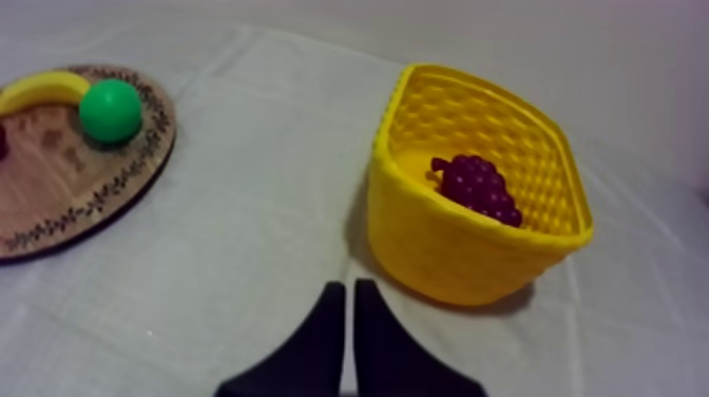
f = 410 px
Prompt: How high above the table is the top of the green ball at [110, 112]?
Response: Its top is 6.2 cm up.

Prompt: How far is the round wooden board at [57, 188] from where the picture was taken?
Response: Somewhere near 29.1 cm.

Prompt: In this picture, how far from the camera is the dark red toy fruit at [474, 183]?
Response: Estimated at 36.7 cm.

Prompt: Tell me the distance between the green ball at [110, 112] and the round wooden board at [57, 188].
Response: roughly 8.5 cm

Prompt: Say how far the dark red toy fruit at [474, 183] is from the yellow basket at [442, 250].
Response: Just about 11.6 cm.

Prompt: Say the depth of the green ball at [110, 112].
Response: I'd say 31.4 cm.

